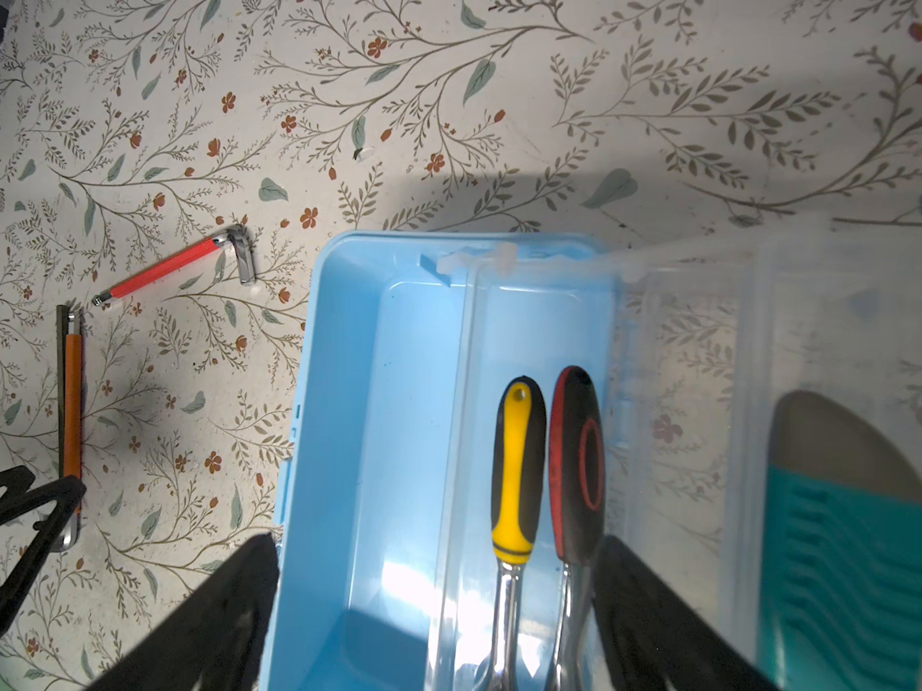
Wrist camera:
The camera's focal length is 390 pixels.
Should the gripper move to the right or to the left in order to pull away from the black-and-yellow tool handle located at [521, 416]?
left
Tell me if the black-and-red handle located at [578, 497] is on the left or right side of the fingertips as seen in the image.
right
